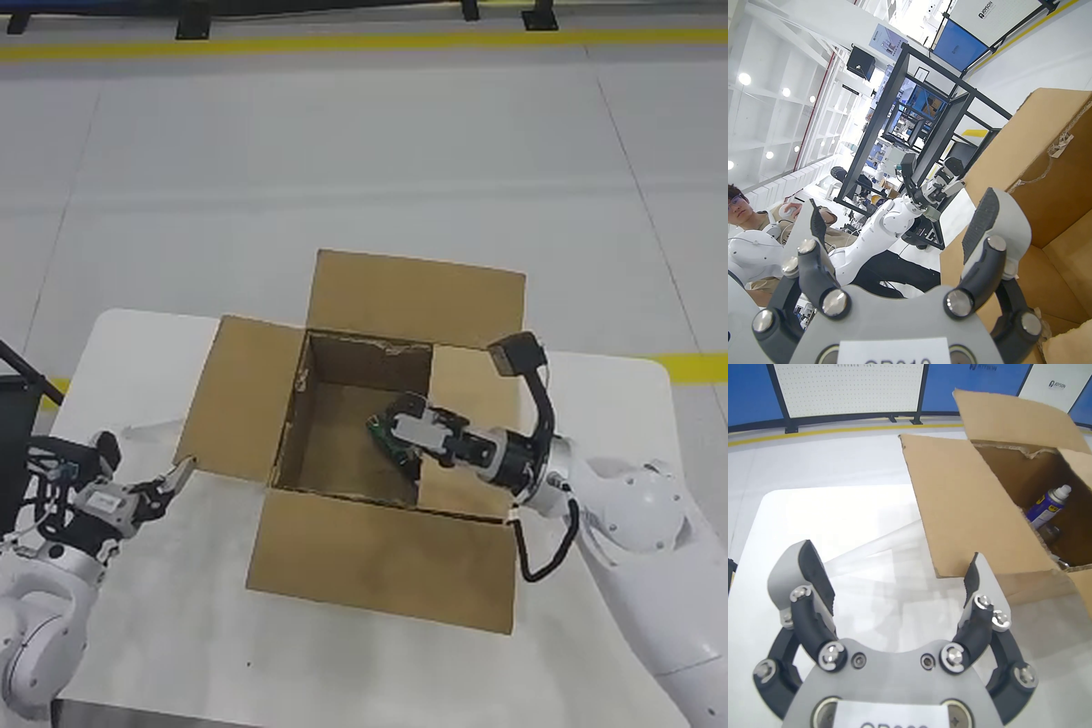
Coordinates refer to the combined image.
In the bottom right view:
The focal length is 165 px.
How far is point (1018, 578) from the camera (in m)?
0.151
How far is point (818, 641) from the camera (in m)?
0.067
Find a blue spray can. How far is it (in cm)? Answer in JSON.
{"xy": [1047, 506], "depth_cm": 30.8}
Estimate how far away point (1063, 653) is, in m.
0.246
